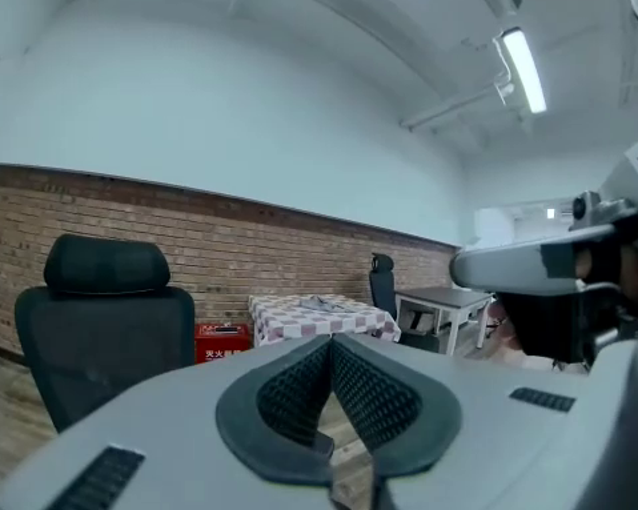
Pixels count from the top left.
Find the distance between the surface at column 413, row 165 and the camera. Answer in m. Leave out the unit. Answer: 2.102
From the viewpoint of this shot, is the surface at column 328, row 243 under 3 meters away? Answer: Yes
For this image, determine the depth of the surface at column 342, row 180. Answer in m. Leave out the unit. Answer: 1.610
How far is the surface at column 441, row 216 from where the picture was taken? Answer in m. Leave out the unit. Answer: 2.459
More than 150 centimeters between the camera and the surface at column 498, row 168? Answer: Yes
